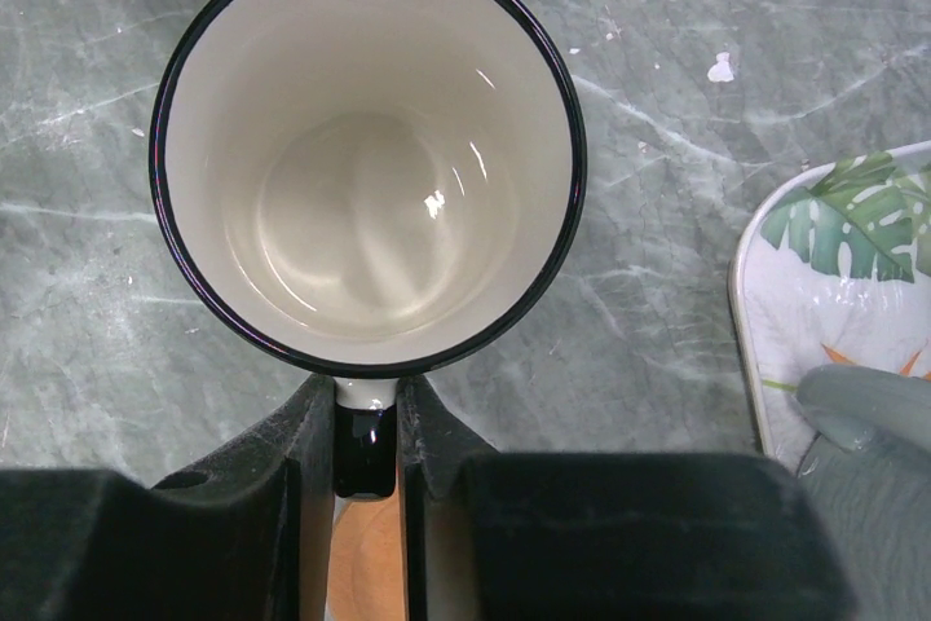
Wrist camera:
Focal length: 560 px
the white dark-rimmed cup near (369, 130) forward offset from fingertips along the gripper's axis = 76 mm
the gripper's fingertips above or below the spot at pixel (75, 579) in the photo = above
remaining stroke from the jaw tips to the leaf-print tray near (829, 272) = 76 mm
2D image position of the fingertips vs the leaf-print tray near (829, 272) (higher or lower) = lower
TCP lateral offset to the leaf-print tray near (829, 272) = right by 183 mm
